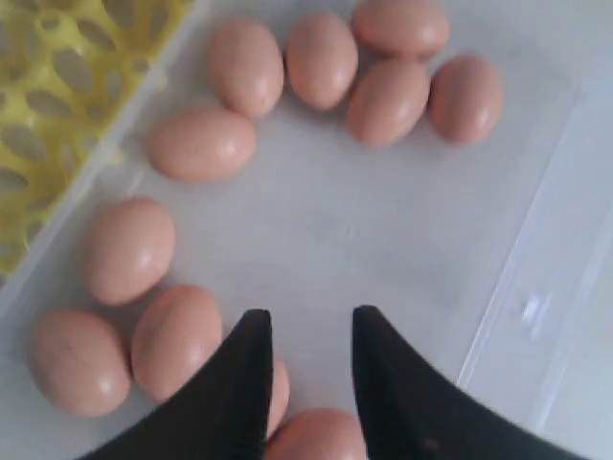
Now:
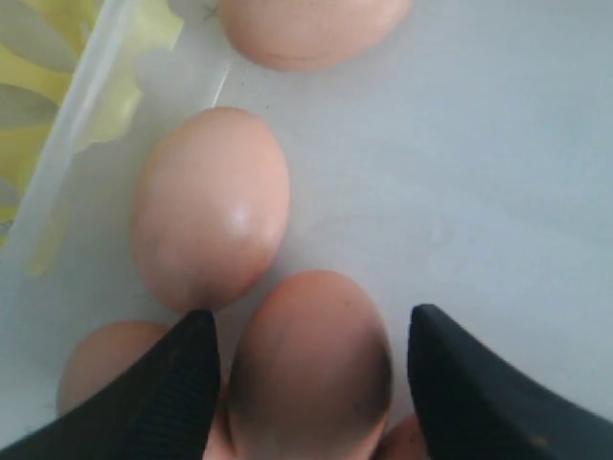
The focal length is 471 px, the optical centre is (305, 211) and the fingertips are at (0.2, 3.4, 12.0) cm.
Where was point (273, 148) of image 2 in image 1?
[167, 221]
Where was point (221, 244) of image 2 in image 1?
[134, 269]
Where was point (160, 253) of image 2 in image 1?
[99, 273]
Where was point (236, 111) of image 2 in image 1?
[148, 202]
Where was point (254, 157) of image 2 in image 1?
[156, 226]
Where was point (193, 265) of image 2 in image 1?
[117, 280]
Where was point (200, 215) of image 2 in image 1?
[124, 254]
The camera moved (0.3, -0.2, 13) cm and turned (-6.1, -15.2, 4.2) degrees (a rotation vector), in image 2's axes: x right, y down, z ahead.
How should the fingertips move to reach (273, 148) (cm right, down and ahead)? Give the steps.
In image 1: (167, 221)
Lens distortion: small
With the camera's turn undone = (167, 221) rotated by (6.1, 15.2, -4.2) degrees = (295, 176)
Shift in y = 176 - 148 = 28 px
Pixels from centre = 176 - 211 = -35 px
Depth = (focal length * move down - pixels from centre * move ahead) / shift = (471 * (-0.2) - (-35) * 13) / 28 = (-94.2 - (-455)) / 28 = 360.8 / 28 = 12.9 cm
Right of the camera = (x - centre x) * depth / focal length = (273 - 305) * 12.9 / 471 = -0.9 cm
Down from the camera = (y - centre y) * depth / focal length = (148 - 211) * 12.9 / 471 = -1.7 cm
Offset = (right, down, depth) - fingertips = (-0.9, -1.7, 12.9) - (0.2, 3.4, 12.0) = (-1.1, -5.1, 0.9) cm
Between the fingers? no
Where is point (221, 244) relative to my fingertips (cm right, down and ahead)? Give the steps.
In image 1: (134, 269)
Lens distortion: small
With the camera's turn undone = (134, 269) rotated by (6.1, 15.2, -4.2) degrees = (269, 224)
Shift in x = 269 - 221 = 48 px
Pixels from centre = 269 - 305 = -36 px
Depth = (focal length * move right - pixels from centre * move ahead) / shift = (471 * 0.3 - (-36) * 13) / 48 = (141.3 - (-468)) / 48 = 609.3 / 48 = 12.7 cm
Right of the camera = (x - centre x) * depth / focal length = (221 - 305) * 12.7 / 471 = -2.3 cm
Down from the camera = (y - centre y) * depth / focal length = (244 - 211) * 12.7 / 471 = 0.9 cm
Offset = (right, down, depth) - fingertips = (-2.3, 0.9, 12.7) - (0.2, 3.4, 12.0) = (-2.5, -2.5, 0.7) cm
Between the fingers? no
